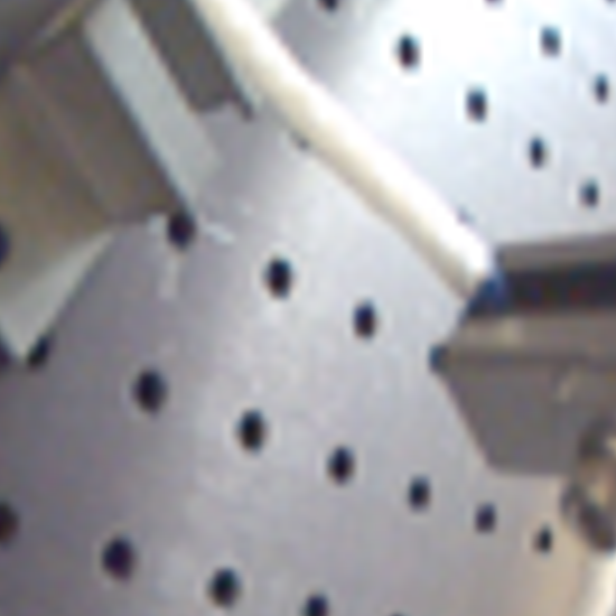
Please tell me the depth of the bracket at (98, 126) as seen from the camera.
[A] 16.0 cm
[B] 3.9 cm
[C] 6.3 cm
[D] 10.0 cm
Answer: [A]
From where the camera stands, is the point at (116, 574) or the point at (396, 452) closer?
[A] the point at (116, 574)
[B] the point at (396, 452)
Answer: [A]
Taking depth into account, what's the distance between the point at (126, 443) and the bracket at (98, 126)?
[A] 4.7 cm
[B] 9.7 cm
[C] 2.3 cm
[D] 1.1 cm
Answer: [A]
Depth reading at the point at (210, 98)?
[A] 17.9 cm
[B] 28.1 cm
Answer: [A]
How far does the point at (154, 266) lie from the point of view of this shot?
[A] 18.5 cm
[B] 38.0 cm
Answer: [A]
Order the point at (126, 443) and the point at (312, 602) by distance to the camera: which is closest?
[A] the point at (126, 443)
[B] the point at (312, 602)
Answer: [A]
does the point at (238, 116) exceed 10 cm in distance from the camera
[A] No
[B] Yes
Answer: [B]
